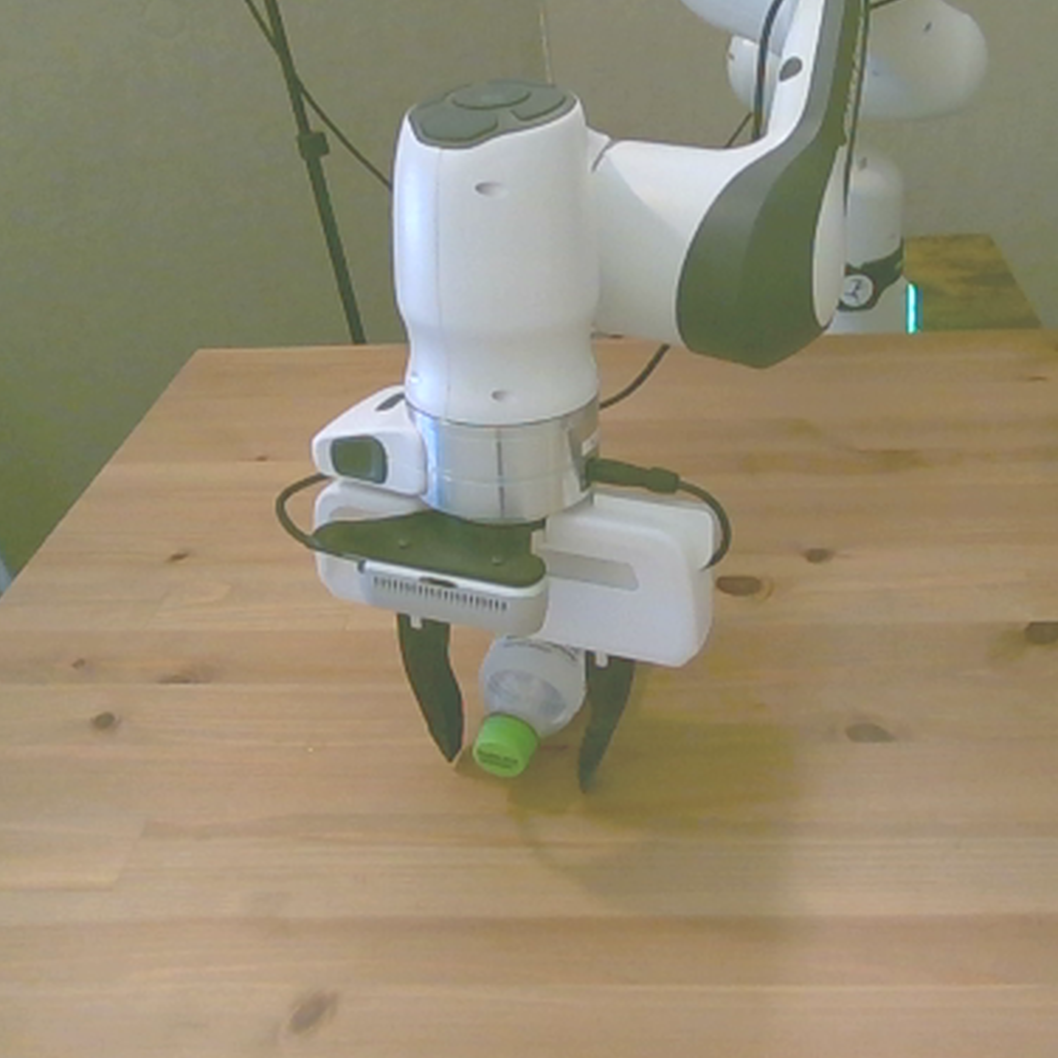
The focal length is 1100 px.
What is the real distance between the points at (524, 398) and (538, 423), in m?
0.013
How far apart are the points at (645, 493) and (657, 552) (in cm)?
2.7
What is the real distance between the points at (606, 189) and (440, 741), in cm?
30.8
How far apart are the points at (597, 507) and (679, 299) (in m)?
0.101
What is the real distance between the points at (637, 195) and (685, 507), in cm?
14.2
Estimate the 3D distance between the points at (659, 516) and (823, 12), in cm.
26.2
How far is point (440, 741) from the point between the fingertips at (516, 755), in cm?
4.2
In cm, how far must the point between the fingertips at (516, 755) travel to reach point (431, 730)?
4.7
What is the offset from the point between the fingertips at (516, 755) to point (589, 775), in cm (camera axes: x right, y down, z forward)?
4.2, 0.2, -2.6
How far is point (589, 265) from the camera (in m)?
0.459
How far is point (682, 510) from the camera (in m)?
0.493
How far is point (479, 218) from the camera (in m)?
0.425
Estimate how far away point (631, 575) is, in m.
0.501
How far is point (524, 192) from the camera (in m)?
0.425
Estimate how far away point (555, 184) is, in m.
0.432
